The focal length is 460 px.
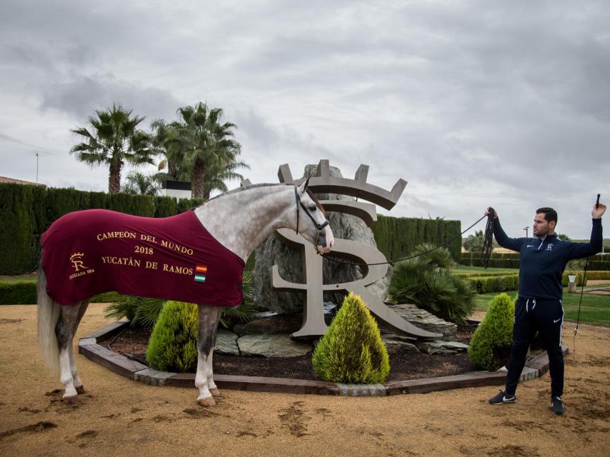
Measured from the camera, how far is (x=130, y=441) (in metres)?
3.63

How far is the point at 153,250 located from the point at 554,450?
3.82 metres

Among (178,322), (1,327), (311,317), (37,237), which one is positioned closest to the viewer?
(178,322)

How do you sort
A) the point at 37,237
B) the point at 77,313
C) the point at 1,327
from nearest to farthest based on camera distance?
the point at 77,313, the point at 1,327, the point at 37,237

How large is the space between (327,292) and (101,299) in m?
8.21

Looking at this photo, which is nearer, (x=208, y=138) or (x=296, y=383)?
(x=296, y=383)

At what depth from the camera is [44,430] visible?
3793mm

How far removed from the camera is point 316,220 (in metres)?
4.82

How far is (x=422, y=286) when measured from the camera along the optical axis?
349 inches

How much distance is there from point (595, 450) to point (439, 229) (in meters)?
24.9

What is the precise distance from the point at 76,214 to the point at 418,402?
12.8ft

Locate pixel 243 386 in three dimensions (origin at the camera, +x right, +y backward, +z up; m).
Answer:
(-0.67, -5.07, -1.73)

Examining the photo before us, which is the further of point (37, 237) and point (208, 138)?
point (208, 138)

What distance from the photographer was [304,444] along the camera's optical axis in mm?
3646

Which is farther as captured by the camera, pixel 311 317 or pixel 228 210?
pixel 311 317

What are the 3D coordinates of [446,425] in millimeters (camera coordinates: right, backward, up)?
(1260, -4145, -1758)

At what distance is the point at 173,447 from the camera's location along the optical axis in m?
3.53

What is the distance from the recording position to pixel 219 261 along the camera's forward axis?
453 cm

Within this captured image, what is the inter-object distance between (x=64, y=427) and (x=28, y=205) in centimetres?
1445

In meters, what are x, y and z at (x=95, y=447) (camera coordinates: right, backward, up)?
(-1.59, -3.51, -1.66)

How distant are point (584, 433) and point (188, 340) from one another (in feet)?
13.4

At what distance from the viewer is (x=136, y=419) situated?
408cm

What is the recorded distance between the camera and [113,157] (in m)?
23.6
